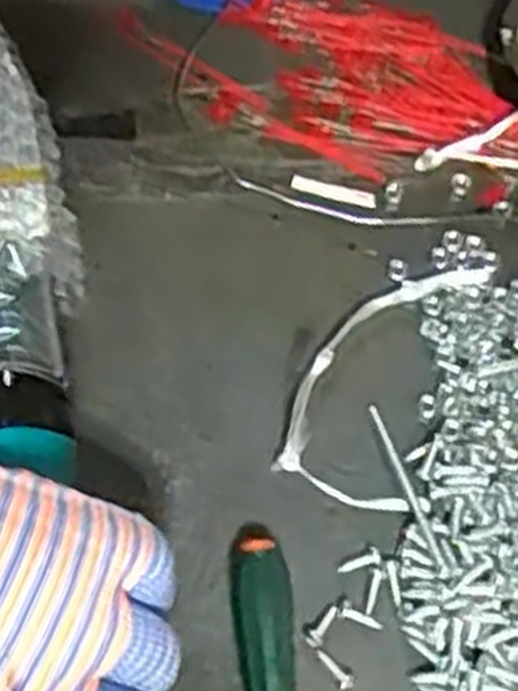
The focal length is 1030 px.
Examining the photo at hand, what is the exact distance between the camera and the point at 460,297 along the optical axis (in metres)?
0.339

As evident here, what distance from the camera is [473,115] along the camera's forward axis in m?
0.362

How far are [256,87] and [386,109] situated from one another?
0.154 ft

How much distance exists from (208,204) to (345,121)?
58 mm

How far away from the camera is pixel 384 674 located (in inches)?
11.58

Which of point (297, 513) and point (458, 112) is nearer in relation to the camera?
point (297, 513)

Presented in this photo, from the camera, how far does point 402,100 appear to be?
1.205 ft

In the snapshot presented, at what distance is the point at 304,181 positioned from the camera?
354 mm

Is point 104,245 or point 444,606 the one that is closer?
point 444,606

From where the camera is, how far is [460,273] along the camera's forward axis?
1.119ft

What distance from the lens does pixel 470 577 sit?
0.301 m

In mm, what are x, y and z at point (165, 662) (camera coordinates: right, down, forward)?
(-23, 78, 249)

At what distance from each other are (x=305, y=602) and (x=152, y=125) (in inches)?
6.91

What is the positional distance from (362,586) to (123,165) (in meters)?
0.163

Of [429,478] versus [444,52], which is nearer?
[429,478]

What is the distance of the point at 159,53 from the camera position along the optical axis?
0.374m

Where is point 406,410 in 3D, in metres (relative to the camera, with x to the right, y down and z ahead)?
(0.047, 0.021, 0.327)

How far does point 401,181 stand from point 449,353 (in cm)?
6.3

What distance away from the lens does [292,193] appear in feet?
1.157

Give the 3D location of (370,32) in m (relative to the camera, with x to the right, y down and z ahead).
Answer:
(0.040, -0.111, 0.375)

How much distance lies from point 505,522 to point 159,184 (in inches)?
6.34
